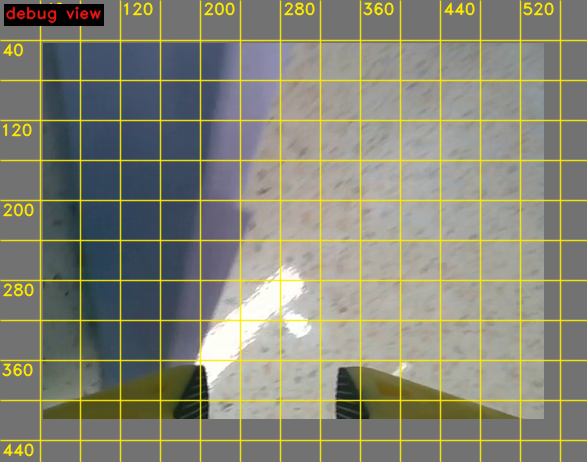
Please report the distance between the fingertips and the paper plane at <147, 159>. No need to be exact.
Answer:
approximately 7 cm
